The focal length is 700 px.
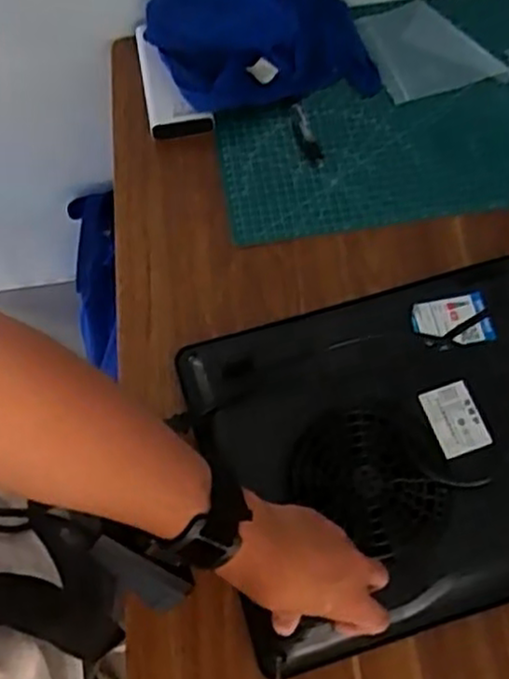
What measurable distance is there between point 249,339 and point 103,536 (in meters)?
0.272

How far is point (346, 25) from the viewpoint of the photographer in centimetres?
76.4

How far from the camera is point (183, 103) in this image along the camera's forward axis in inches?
28.15

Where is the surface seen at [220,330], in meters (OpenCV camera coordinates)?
(-0.032, -0.009, 0.655)

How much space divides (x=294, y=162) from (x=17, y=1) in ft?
1.267

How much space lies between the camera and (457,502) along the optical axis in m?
0.551

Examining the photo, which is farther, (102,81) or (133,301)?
(102,81)

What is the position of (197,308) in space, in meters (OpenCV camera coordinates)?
(-0.054, -0.030, 0.659)

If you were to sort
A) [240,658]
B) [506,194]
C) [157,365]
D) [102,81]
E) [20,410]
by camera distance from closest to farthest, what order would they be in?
1. [20,410]
2. [240,658]
3. [157,365]
4. [506,194]
5. [102,81]

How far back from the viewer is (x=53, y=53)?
0.880 m

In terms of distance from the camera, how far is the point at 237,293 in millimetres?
669

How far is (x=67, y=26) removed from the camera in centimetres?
82.9

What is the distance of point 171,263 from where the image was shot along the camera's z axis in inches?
26.66

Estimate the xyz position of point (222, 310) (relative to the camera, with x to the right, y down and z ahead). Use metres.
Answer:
(-0.031, -0.028, 0.661)

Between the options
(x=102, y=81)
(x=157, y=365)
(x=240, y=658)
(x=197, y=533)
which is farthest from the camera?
(x=102, y=81)

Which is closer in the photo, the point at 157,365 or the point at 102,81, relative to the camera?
the point at 157,365

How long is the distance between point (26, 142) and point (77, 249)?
0.712 feet

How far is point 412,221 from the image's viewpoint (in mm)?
701

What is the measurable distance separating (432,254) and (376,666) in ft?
1.217

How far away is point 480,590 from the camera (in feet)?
1.808

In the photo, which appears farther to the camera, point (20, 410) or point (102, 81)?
point (102, 81)

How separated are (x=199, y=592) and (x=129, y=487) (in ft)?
0.839

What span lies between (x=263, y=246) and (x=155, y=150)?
161 mm
